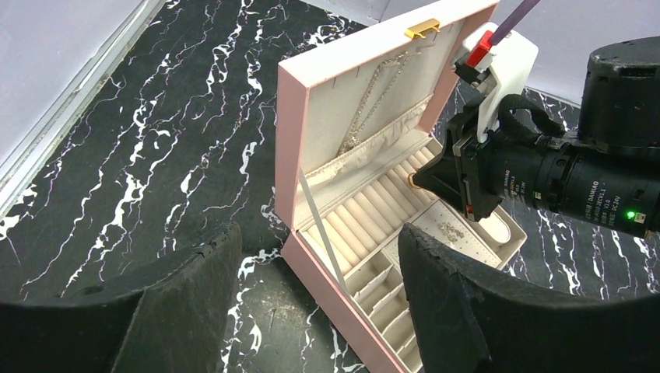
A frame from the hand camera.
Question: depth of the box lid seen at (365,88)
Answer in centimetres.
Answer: 27.9 centimeters

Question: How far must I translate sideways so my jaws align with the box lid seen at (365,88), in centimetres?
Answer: Right 3.7 centimeters

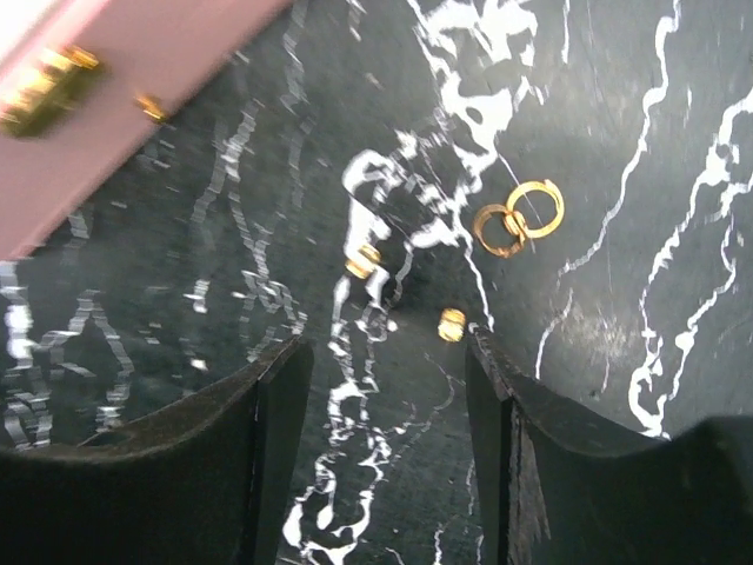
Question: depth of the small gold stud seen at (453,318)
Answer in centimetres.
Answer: 22.0 centimeters

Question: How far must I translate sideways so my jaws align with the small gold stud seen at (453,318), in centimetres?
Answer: Right 2.7 centimeters

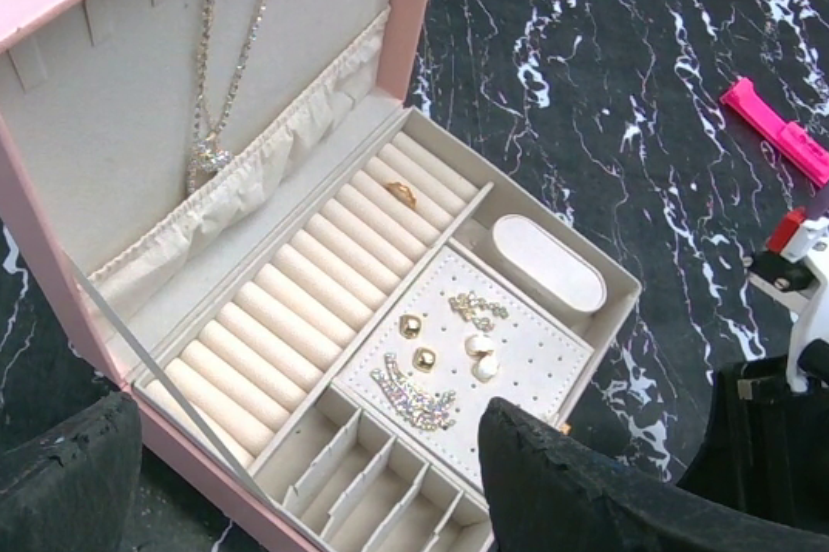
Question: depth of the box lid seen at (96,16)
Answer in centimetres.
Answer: 18.5 centimeters

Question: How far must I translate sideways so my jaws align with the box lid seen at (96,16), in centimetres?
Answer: Left 6.0 centimeters

